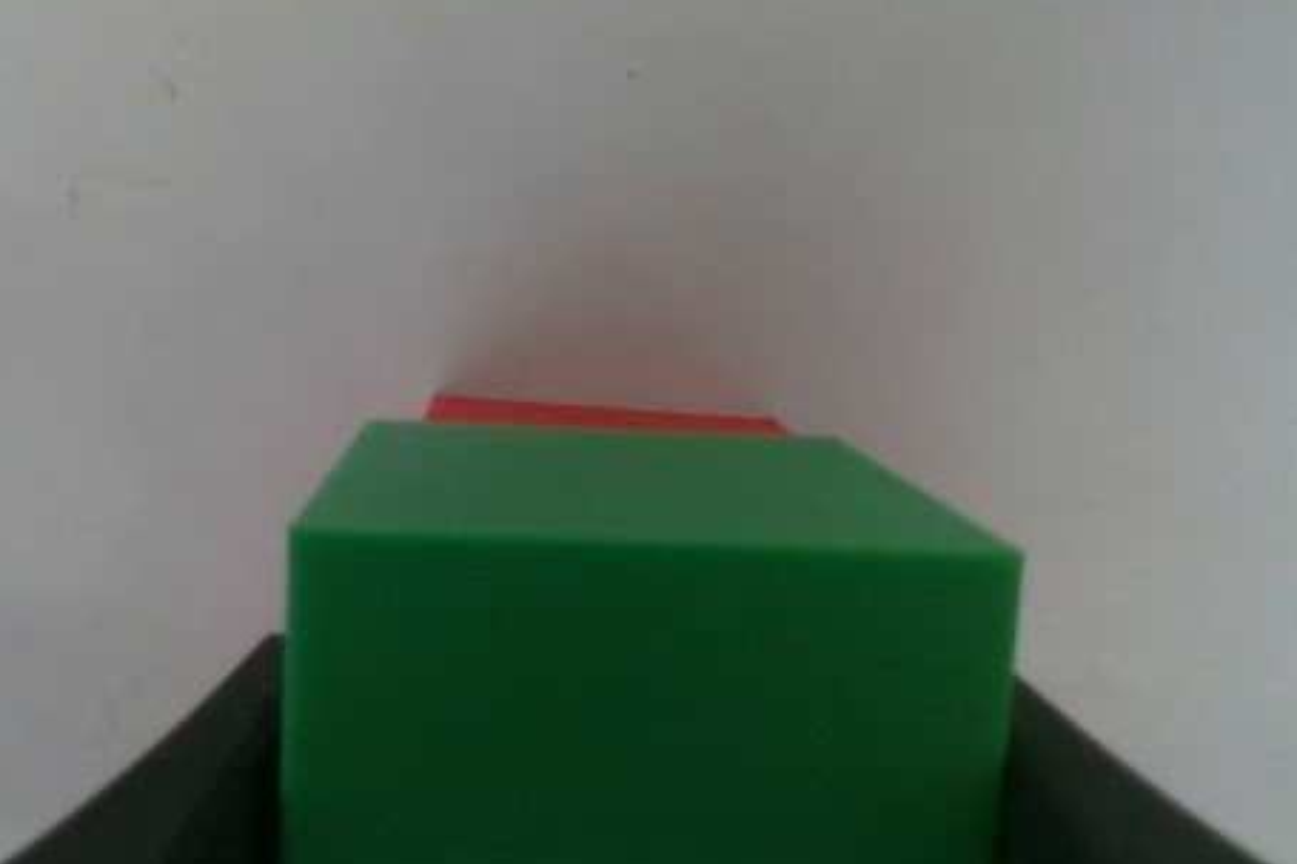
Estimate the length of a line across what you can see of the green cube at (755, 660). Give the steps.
True span ≈ 5.3 cm
Edge pixels: (286, 660), (1013, 660)
Span in pixels = 1013 - 286 = 727 px
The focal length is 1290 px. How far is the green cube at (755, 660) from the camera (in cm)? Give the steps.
Depth = focal length · true span / span in pixels = 1290 · 5.3 / 727 = 9.4 cm
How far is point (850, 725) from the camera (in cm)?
9.4
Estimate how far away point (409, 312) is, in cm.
18.6
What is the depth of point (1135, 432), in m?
0.189
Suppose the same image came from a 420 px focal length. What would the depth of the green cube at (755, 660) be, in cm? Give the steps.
Depth = focal length · true span / span in pixels = 420 · 5.3 / 727 = 3.1 cm
